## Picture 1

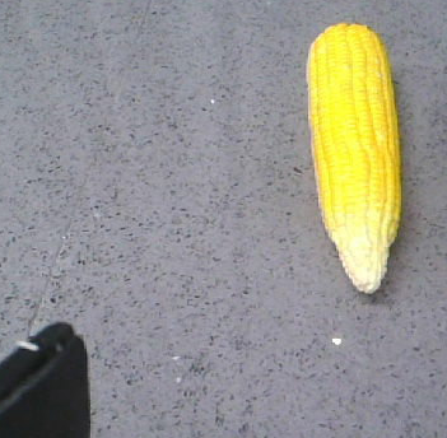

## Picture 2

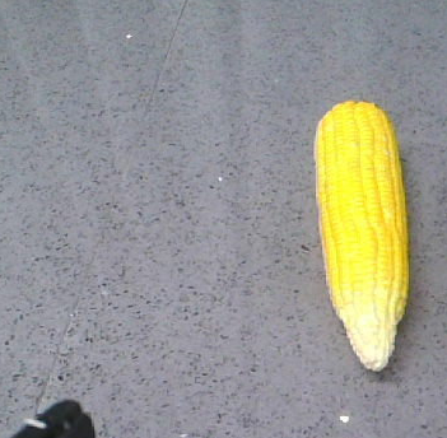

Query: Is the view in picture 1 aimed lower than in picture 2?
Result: yes
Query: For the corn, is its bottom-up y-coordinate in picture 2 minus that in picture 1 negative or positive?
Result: negative
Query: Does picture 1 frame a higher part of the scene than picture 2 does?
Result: no
